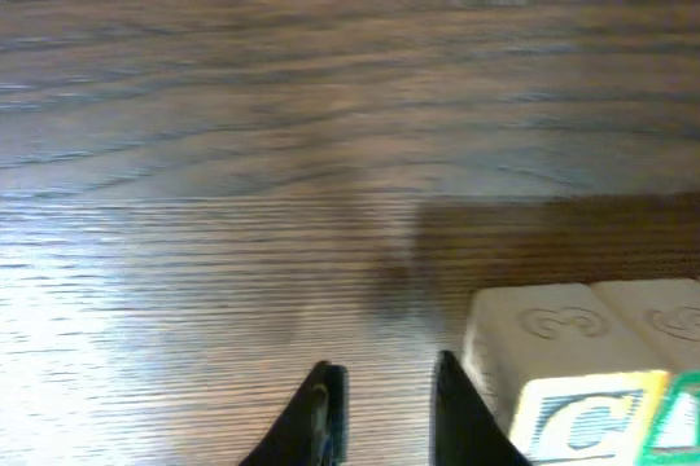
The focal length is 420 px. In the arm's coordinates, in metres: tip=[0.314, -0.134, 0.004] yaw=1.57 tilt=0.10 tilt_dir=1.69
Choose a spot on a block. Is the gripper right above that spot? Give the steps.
Block: pixel (571, 377)
Where the gripper would land: (365, 338)
Offset right in the picture ≈ 0.038 m
Offset up in the picture ≈ 0.012 m, ignoring height (the point only appears below the landing spot because of the viewpoint)
Picture right, in the arm's axes = (cos(yaw), sin(yaw)) = (cos(1.57), sin(1.57)) = (0.001, 1.000)
Picture up, in the arm's axes = (-sin(yaw), cos(yaw)) = (-1.000, 0.001)
Move = offset right * picture right + offset up * picture up = 0.038 * (0.001, 1.000) + 0.012 * (-1.000, 0.001) = (-0.012, 0.038) m
Goal = tip + move = (0.314, -0.134) + (-0.012, 0.038) = (0.302, -0.096) m
Length of the move = sqrt((-0.012)^2 + 0.038^2) = 0.040 m
Lined up (within 0.02 m)? 0.040 >= 0.02, so no
